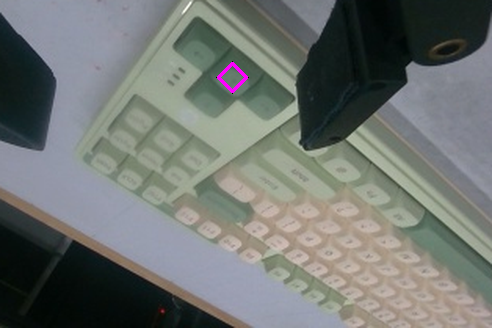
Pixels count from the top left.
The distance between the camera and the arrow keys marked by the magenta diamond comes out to 15 cm.
